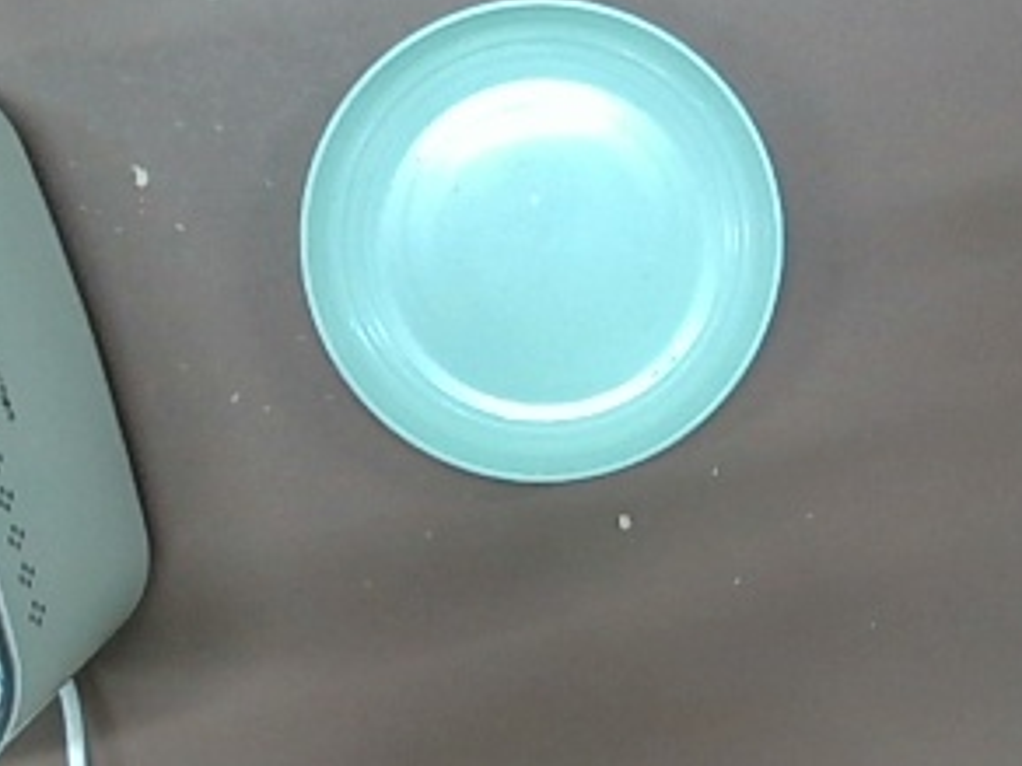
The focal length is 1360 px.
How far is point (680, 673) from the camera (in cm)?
62.0
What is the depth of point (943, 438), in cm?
60.9
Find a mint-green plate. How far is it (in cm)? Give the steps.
Pixel: (540, 197)
Opposite edges: (302, 241), (782, 241)
Size in pixels = 782 - 302 = 480 px
Real size: about 19.9 cm
Distance from the camera = focal length * real size / size in pixels = 1360 * 19.9 / 480 = 56.4 cm
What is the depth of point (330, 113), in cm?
57.1
